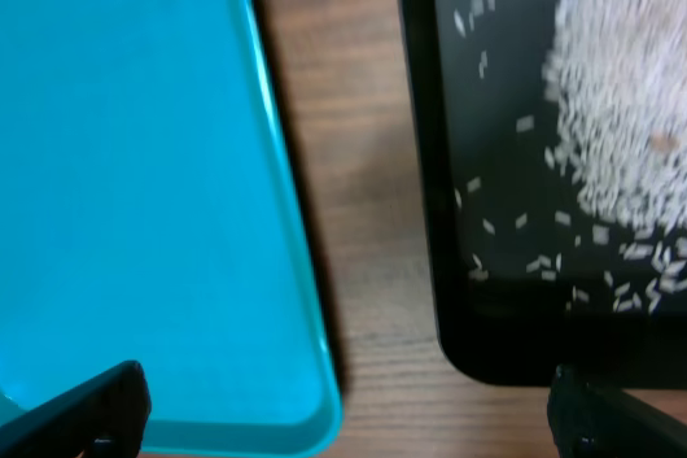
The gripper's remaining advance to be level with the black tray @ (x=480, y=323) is 9.7 cm.
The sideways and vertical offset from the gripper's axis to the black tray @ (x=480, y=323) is 6.5 cm right and 5.5 cm down.
